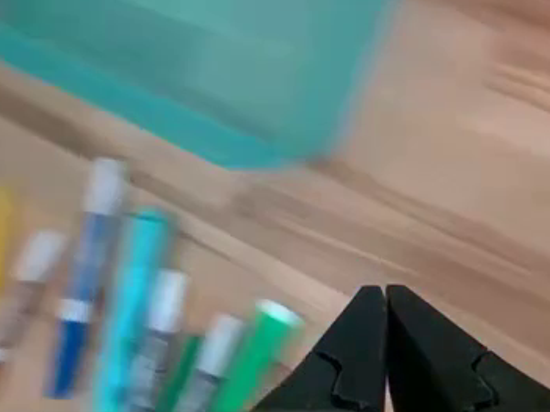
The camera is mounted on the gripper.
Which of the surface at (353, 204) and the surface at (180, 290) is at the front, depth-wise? surface at (353, 204)
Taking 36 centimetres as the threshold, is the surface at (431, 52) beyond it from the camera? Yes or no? no
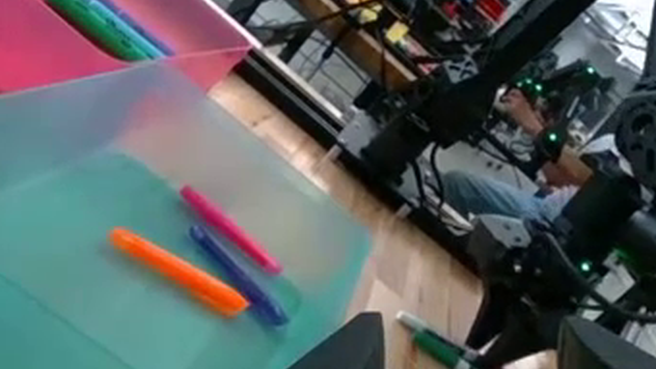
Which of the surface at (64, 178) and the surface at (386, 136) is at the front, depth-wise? surface at (64, 178)
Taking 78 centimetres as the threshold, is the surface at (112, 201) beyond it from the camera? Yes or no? no
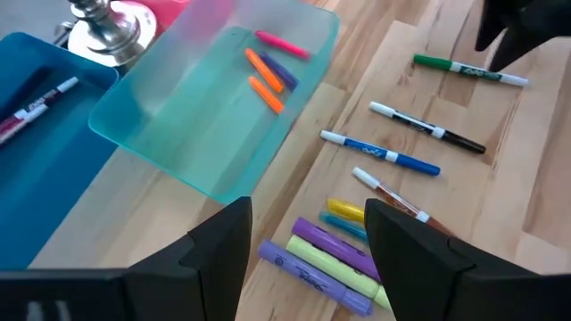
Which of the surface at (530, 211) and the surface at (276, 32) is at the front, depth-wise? surface at (530, 211)
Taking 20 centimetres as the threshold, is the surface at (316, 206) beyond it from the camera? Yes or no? yes
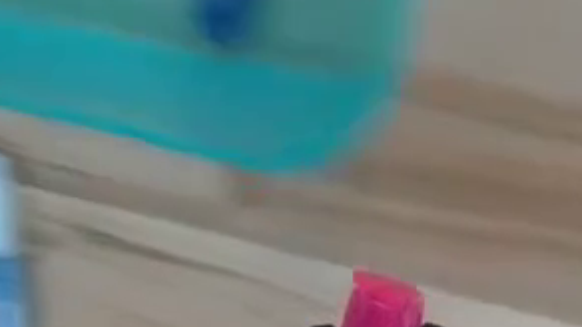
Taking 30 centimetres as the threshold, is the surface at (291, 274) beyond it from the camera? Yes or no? no
